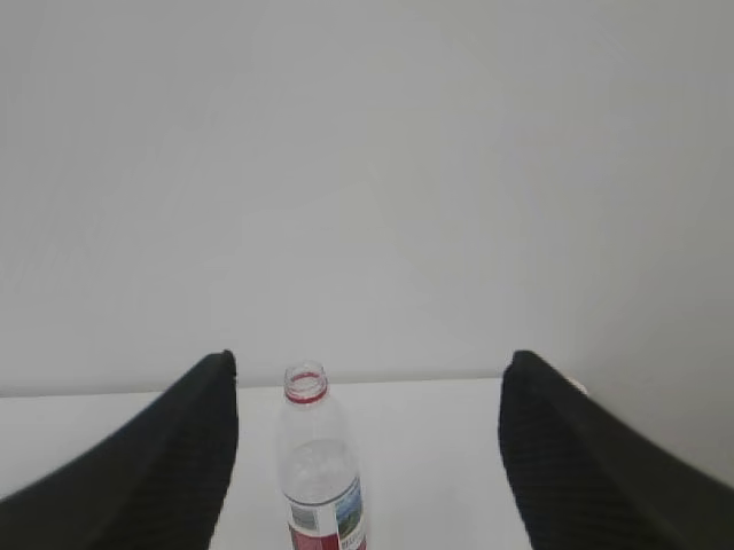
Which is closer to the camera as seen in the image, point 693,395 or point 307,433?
point 307,433

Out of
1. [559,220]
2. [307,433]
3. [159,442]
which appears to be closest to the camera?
[159,442]

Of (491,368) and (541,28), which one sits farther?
(491,368)

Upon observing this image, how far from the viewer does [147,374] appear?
72.6 cm

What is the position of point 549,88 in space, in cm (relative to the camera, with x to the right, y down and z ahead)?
(17.3, -15.9, 54.2)

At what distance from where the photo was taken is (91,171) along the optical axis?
22.94 inches

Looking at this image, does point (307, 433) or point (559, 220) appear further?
point (559, 220)

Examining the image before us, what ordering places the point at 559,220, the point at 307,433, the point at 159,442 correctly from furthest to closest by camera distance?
the point at 559,220
the point at 307,433
the point at 159,442

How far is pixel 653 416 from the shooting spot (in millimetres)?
756

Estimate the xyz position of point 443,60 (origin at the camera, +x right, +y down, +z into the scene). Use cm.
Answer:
(6.9, -18.2, 53.0)

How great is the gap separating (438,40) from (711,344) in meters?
0.498

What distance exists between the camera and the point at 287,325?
2.246 feet

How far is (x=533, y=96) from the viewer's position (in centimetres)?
54.6

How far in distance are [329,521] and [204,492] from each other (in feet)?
1.213

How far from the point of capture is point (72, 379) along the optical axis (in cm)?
72.8

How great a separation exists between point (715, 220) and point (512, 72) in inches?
10.96

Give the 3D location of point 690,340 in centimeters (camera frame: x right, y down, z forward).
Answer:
(39.0, 10.5, 68.9)

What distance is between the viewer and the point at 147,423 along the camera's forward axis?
0.088m

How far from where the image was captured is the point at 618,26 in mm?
519

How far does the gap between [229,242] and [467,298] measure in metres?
0.281

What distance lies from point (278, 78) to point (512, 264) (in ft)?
1.058

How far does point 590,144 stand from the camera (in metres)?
0.568

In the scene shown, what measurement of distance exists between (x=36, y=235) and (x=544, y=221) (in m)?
0.554
